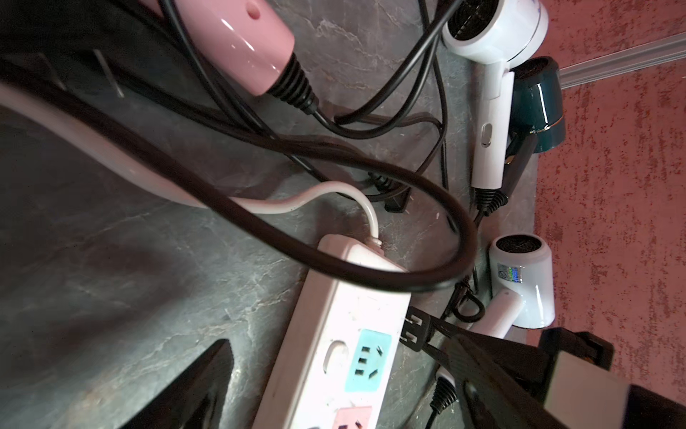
After rotating the image 180 degrees, would the power strip be shown higher than the white blow dryer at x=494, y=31? Format: JSON
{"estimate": "yes"}
Which side of the power strip is the midpoint between the power strip and the white blow dryer, left or right? Format: JSON
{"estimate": "right"}
Looking at this photo's reflection in a mirror, which side of the picture is the white blow dryer on, left or right? Format: JSON
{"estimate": "left"}
With +z pointing forward from the camera, does the white blow dryer have the lesser z coordinate compared with the power strip? Format: JSON
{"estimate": "no"}
Would the white blow dryer lead if the white blow dryer and the power strip got reeled in toward the camera together? Format: JSON
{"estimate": "no"}
